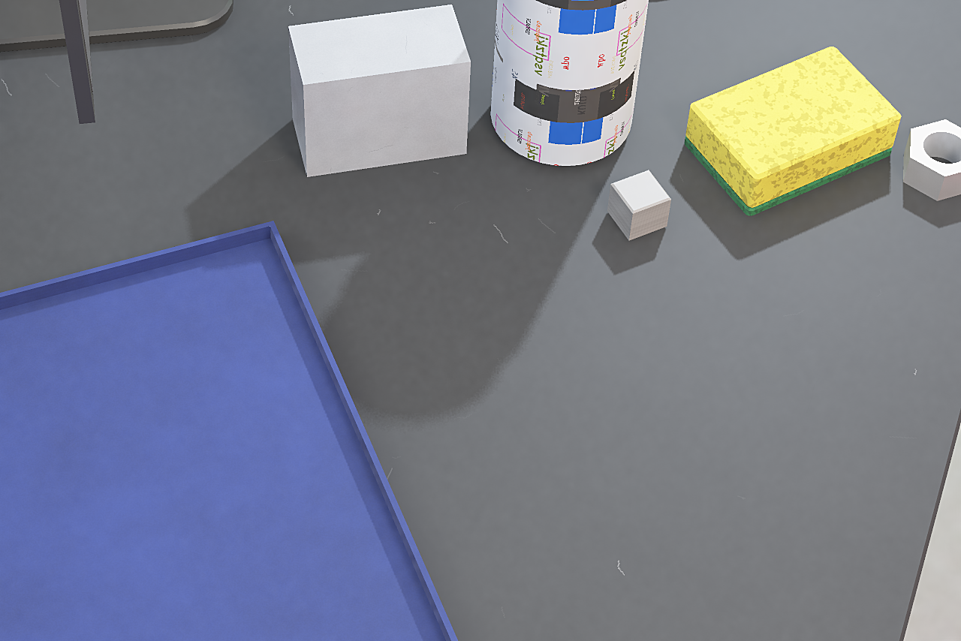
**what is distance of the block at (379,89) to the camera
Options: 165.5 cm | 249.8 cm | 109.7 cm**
109.7 cm

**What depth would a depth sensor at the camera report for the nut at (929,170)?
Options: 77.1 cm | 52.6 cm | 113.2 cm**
113.2 cm

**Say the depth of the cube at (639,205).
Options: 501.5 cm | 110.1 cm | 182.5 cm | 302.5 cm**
110.1 cm

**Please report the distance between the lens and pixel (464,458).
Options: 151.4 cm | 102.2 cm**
102.2 cm

